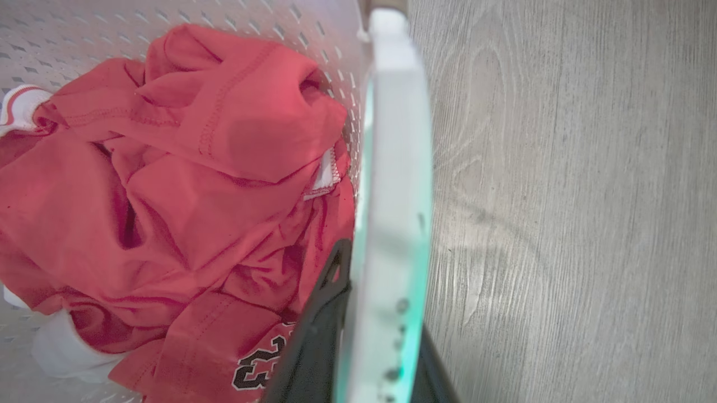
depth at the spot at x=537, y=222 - 252 millimetres
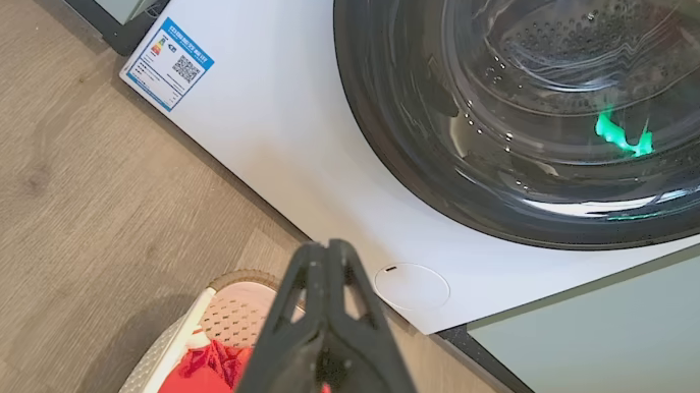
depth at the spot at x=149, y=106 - 658 millimetres
